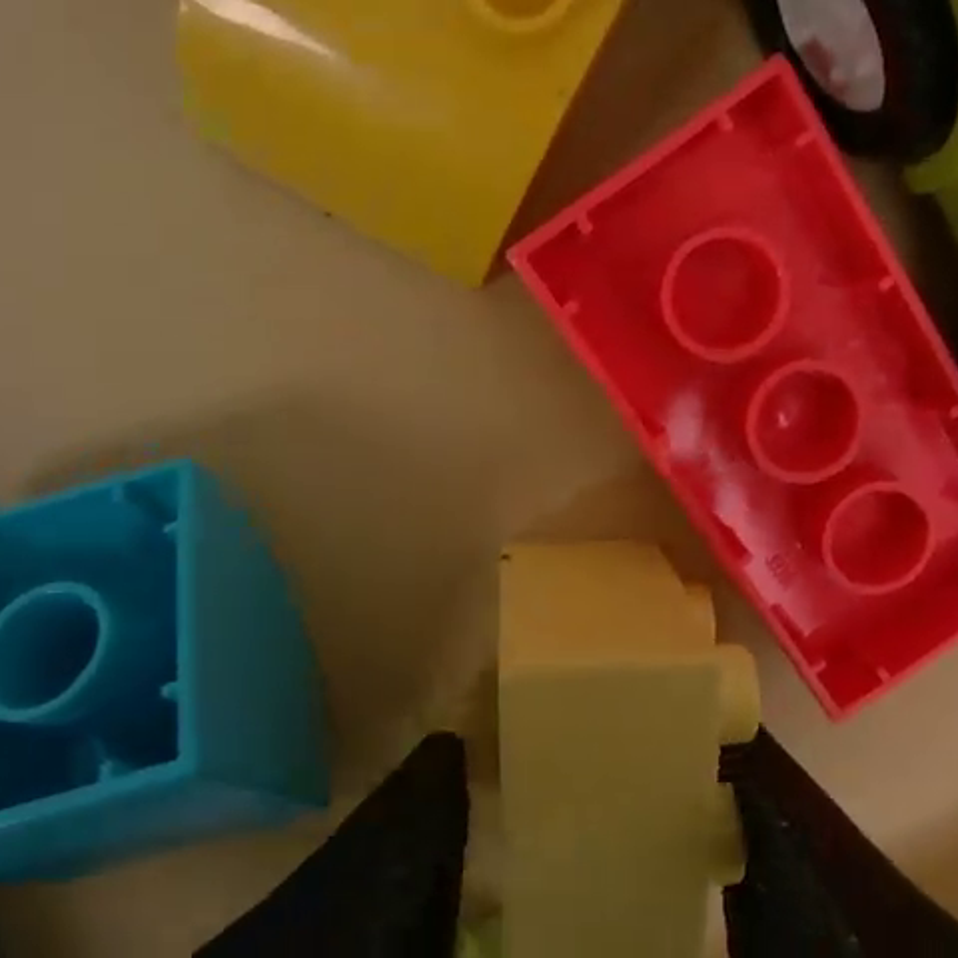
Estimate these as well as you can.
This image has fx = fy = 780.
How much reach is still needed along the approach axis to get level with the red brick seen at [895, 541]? 0.7 centimetres.
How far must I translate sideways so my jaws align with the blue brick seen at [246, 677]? Left: 3.6 centimetres.
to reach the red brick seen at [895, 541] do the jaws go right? Yes.
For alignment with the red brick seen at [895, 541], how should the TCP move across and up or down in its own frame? Right: 3.4 centimetres and up: 2.8 centimetres.
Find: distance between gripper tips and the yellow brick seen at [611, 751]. 2.7 centimetres.
